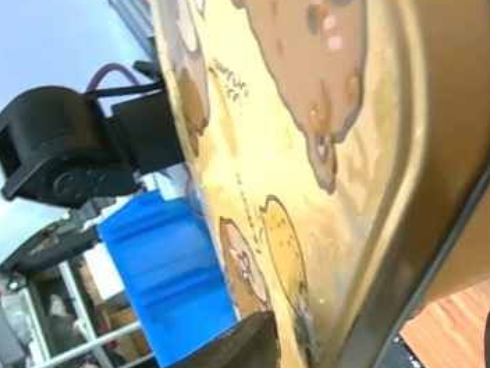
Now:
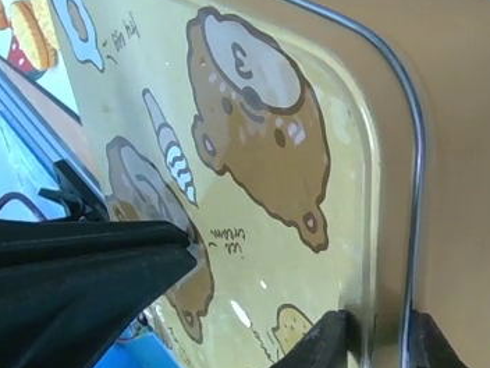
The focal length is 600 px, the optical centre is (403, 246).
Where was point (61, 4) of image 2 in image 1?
out of view
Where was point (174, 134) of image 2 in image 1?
out of view
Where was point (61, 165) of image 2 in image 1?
[152, 40]
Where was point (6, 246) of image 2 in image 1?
moved
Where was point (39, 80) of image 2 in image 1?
out of view
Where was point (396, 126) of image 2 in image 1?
out of view
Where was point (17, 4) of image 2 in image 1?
out of view
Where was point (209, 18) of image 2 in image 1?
out of view
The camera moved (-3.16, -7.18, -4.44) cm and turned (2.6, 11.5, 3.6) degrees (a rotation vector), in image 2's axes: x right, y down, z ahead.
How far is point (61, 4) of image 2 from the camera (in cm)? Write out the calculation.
Same point in image 1: out of view, so can't triangulate
Estimated depth ≈ 20.7 cm
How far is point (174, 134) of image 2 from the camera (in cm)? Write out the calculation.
Same point in image 1: out of view, so can't triangulate
Estimated depth ≈ 18.2 cm
